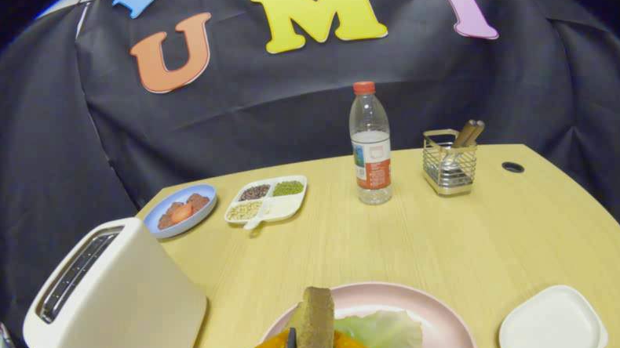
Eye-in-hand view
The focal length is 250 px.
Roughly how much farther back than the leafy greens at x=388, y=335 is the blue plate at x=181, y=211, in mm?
Approximately 342 mm
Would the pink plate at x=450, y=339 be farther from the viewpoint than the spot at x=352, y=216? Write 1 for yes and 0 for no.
0
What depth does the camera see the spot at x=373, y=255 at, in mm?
Approximately 319 mm
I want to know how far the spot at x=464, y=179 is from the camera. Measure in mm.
Approximately 401 mm
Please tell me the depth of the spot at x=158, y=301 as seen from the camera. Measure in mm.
Approximately 189 mm
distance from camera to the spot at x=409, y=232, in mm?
Approximately 352 mm
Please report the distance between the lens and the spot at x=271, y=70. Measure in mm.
Approximately 717 mm
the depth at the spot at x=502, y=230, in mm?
Approximately 303 mm
